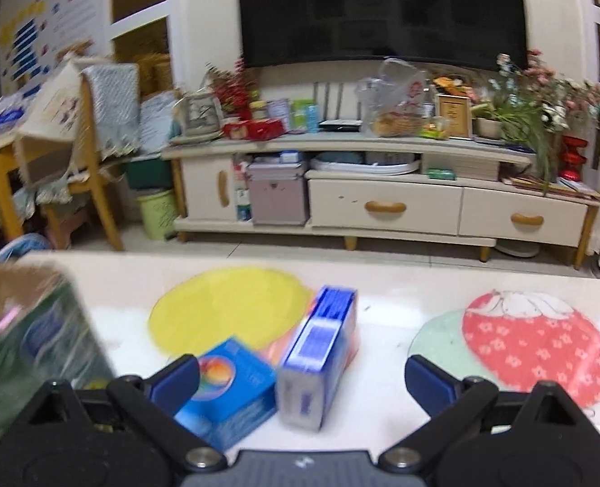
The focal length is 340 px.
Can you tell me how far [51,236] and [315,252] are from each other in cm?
129.4

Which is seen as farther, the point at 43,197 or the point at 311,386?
the point at 43,197

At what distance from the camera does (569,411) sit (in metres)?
0.06

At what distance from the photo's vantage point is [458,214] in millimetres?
1022

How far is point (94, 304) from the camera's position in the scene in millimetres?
273

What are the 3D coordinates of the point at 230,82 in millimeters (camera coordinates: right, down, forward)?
(-287, -674, 1259)

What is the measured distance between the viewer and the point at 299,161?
109.9cm

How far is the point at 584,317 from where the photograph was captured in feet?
0.67

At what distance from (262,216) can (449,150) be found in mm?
681

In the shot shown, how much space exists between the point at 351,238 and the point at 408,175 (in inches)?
12.00

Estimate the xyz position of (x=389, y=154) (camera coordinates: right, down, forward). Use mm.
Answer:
(296, -303, 1073)

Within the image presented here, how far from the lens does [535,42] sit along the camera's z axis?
35.56 inches

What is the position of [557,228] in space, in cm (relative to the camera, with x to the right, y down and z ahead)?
(90.9, -8.0, 93.6)

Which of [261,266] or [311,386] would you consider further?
[261,266]

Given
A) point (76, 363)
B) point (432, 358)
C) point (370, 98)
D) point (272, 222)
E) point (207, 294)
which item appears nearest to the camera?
point (76, 363)

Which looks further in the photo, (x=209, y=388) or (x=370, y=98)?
(x=370, y=98)

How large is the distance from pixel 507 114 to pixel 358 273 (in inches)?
44.13

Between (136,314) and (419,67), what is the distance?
1.28 m

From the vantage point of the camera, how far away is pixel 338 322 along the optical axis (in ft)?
0.52

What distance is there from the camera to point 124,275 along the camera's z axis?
1.045 feet

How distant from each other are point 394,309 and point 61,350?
0.22 meters

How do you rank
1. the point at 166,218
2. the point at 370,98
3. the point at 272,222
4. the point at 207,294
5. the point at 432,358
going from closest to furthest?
the point at 432,358
the point at 207,294
the point at 370,98
the point at 272,222
the point at 166,218

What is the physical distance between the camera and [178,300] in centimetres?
27.3
